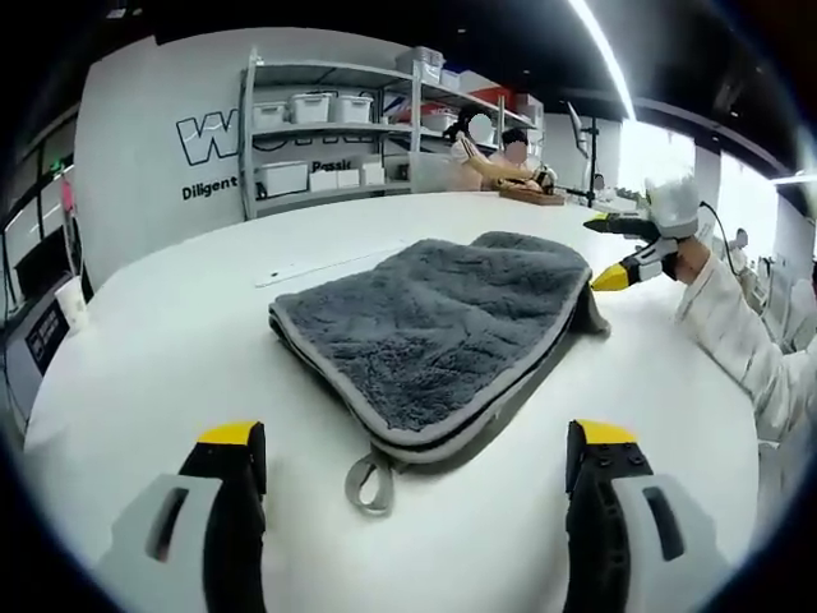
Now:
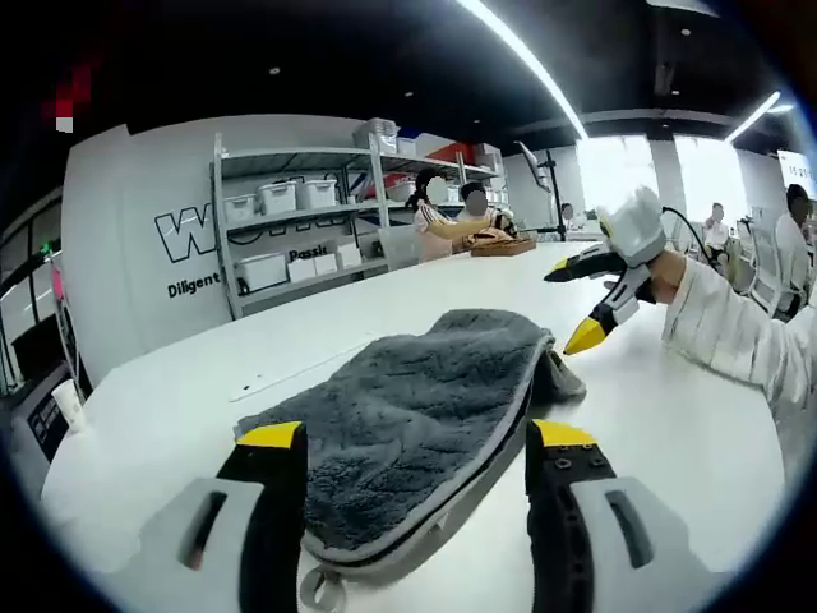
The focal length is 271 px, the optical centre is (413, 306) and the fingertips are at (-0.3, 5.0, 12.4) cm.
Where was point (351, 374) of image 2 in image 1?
[400, 265]
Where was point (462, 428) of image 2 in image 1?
[517, 325]
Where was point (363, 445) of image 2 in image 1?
[420, 327]
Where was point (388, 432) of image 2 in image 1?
[446, 318]
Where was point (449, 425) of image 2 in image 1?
[505, 321]
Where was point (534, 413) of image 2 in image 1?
[567, 335]
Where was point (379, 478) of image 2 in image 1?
[447, 356]
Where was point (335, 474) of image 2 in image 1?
[399, 349]
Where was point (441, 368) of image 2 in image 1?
[492, 273]
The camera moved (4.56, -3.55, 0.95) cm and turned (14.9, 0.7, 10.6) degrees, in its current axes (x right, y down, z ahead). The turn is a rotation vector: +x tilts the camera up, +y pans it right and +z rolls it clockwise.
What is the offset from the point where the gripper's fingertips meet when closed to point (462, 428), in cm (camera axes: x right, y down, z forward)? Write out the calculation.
In image 1: (517, 325)
Lens distortion: small
Corrected for the turn = (517, 325) rotated by (-14.9, -0.7, -10.6) degrees = (526, 378)
Shift in x = 526 − 462 = 64 px
Pixels from centre = 526 − 413 = 113 px
Depth = (focal length × move right − pixels from centre × move ahead) / shift = (271 × 4.56 − 113 × 0.95) / 64 = (1235.76 − 107.35) / 64 = 1128.41 / 64 = 17.6 cm
Right of the camera ≈ 3.5 cm
Down from the camera ≈ 8.7 cm
From the fingertips = (right, down, depth) − fingertips = (3.5, 8.7, 17.6) − (-0.3, 5.0, 12.4) = (3.8, 3.7, 5.2) cm
Between the fingers? no
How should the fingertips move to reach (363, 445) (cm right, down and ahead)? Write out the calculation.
In image 1: (420, 327)
Lens distortion: too large to triangulate
Depth by eye ≈ 17.1 cm
Right of the camera ≈ -3.6 cm
Down from the camera ≈ 9.8 cm
From the fingertips = (right, down, depth) − fingertips = (-3.6, 9.8, 17.1) − (-0.3, 5.0, 12.4) = (-3.3, 4.8, 4.7) cm
Between the fingers? no
